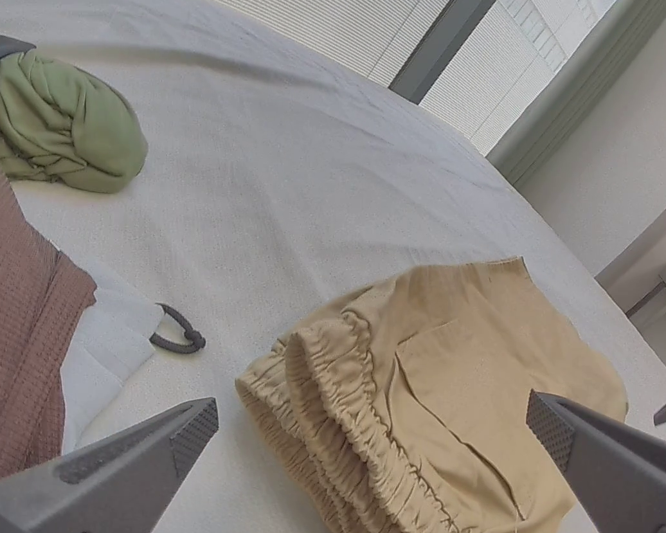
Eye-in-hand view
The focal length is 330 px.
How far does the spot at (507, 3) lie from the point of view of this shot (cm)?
107.4
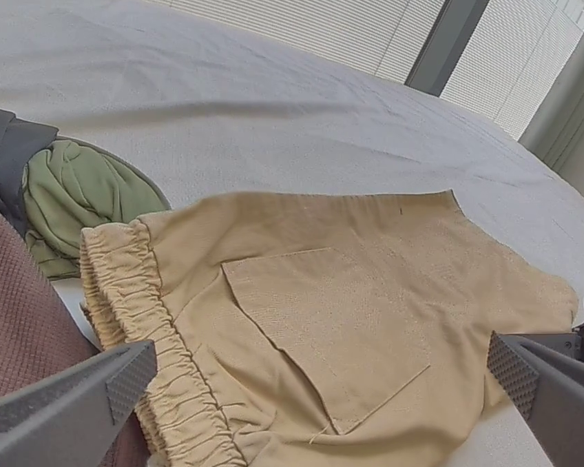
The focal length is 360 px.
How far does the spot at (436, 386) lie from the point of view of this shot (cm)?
21.9
